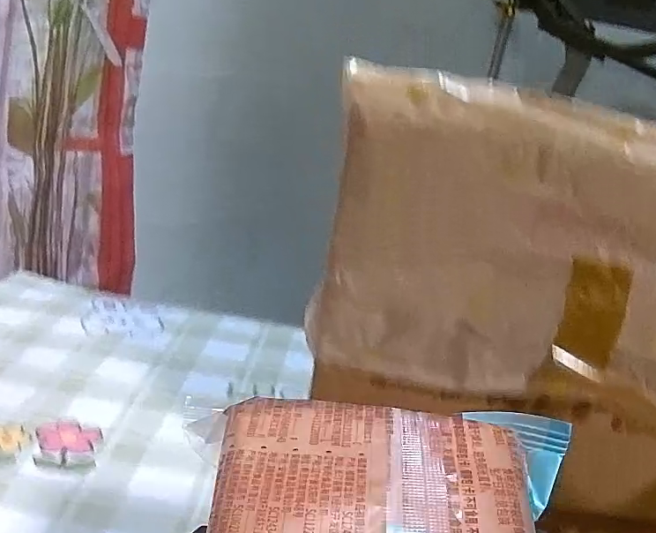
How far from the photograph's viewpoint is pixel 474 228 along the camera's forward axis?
10.78 inches

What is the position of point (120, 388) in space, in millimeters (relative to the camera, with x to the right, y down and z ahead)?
(-144, 80, 434)

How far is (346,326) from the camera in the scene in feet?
0.97

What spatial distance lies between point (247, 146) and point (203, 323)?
844 mm

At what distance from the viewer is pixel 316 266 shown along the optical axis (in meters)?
1.59

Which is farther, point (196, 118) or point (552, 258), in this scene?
point (196, 118)

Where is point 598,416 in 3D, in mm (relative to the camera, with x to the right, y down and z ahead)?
(128, 68, 289)

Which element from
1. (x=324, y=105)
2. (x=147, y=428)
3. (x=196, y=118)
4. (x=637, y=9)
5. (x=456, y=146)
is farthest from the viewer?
(x=637, y=9)

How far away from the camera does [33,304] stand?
1.815 feet

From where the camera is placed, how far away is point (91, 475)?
339 millimetres

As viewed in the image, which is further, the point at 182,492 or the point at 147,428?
the point at 147,428

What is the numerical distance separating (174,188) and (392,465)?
3.886 ft

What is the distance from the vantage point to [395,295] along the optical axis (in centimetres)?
28.8

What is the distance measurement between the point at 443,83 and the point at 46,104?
0.54 metres

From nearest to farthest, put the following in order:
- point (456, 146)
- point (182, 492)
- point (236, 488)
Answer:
1. point (236, 488)
2. point (456, 146)
3. point (182, 492)

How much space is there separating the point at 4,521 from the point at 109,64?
628 mm

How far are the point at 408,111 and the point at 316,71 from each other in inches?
47.50

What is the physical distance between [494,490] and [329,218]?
56.97 inches

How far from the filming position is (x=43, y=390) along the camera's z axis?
0.42 meters

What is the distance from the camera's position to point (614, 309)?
272mm

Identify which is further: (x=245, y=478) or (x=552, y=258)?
(x=552, y=258)

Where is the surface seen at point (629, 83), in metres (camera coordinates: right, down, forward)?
(0.738, -0.487, 1.498)

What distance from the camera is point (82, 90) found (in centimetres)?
73.0
